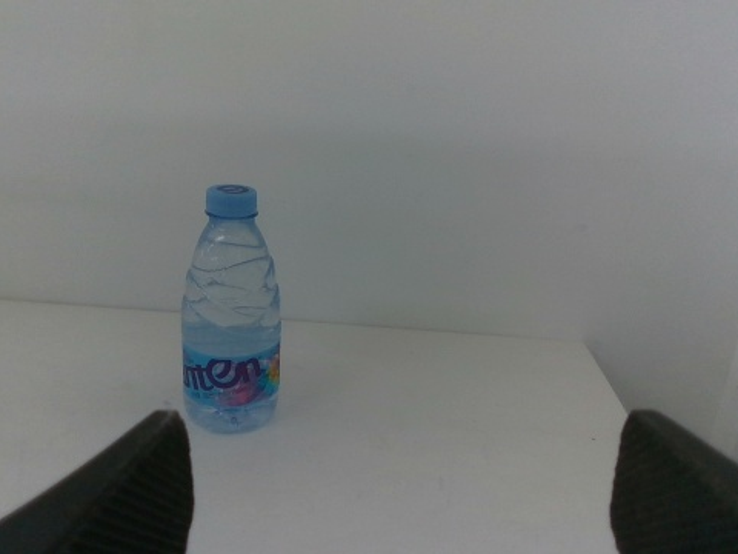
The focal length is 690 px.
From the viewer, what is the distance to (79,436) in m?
0.449

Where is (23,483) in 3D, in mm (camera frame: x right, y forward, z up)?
(-198, 401, -119)

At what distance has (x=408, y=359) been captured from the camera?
598 millimetres

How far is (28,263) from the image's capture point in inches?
25.56

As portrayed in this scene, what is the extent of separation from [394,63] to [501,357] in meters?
0.270

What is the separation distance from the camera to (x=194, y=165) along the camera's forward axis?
614mm

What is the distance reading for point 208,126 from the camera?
1.972ft

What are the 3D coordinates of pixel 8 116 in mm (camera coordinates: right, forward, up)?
(-309, 599, 138)

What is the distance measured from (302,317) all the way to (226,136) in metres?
0.182

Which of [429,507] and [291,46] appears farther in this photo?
[291,46]

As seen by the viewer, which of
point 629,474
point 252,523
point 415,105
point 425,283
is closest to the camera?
point 629,474

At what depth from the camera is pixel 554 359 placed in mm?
626

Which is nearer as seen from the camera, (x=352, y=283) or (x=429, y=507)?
(x=429, y=507)

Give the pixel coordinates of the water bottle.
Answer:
(232, 313)

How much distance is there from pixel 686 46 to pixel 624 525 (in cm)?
55.4

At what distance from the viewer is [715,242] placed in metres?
0.627

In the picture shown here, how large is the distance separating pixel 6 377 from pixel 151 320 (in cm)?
14.1

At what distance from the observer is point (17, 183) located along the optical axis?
62.1cm
